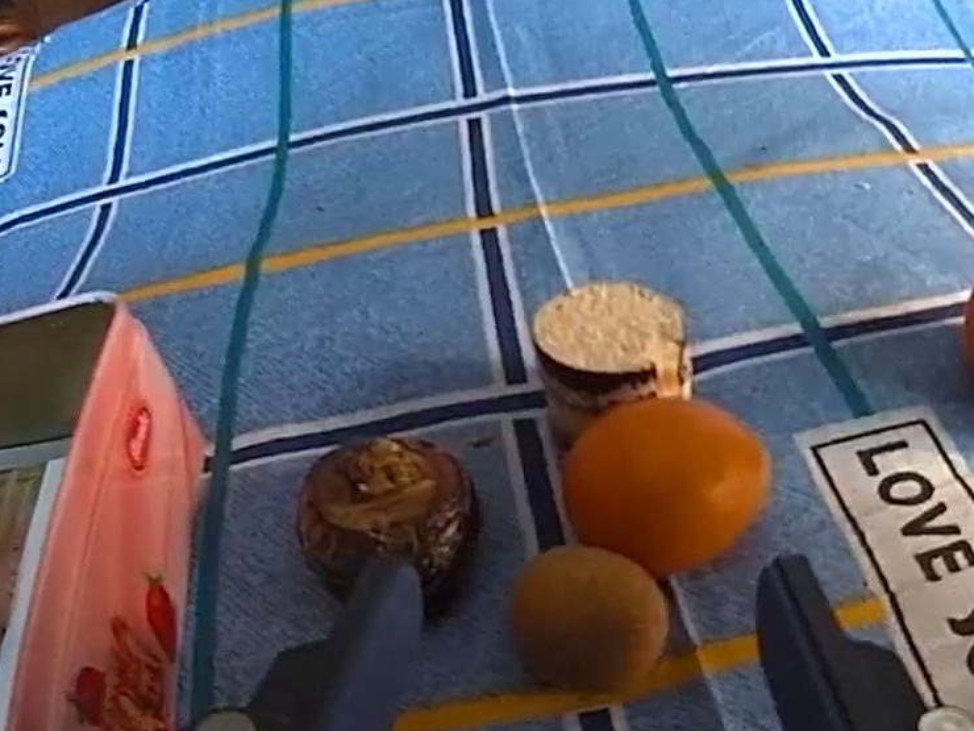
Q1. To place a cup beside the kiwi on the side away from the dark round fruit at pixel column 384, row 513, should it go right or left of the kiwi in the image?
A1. Right

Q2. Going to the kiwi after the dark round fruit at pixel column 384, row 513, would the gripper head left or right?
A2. Right

